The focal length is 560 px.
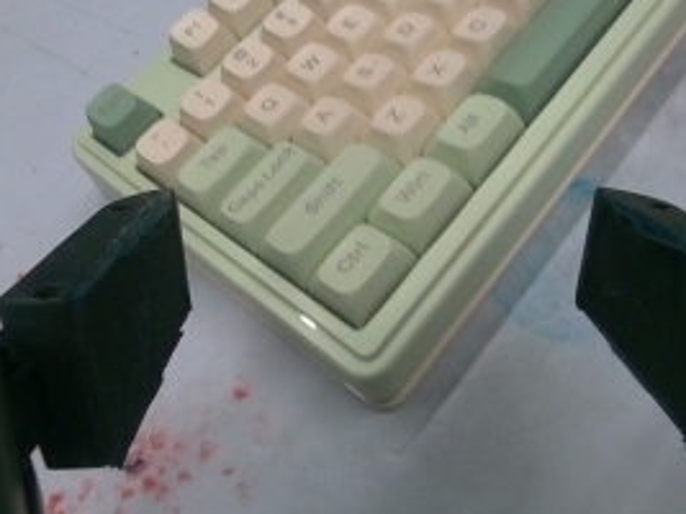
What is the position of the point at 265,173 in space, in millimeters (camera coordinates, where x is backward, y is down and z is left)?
(-154, -23, 21)

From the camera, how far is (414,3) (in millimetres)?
174

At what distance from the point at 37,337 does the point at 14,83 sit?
0.880ft

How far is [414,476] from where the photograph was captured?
0.13 metres

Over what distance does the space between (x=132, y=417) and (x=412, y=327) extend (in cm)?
6.7

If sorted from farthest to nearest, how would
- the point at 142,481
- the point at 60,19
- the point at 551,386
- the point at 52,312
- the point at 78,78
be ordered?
the point at 60,19
the point at 78,78
the point at 142,481
the point at 551,386
the point at 52,312

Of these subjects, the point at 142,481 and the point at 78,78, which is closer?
the point at 142,481

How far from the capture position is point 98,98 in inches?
7.14

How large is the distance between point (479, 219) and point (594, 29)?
0.07m

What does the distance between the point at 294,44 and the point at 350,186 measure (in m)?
0.06

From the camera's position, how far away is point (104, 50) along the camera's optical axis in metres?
0.28

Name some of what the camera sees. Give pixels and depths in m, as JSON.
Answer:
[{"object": "keyboard", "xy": [363, 119], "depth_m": 0.158}]

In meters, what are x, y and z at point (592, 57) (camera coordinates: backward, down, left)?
(-0.150, -0.054, -0.068)

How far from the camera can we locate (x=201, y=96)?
173 millimetres

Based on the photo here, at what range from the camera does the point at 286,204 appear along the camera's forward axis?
0.492 ft

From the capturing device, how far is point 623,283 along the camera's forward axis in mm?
92

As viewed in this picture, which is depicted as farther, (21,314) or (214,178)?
(214,178)

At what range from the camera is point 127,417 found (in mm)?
82
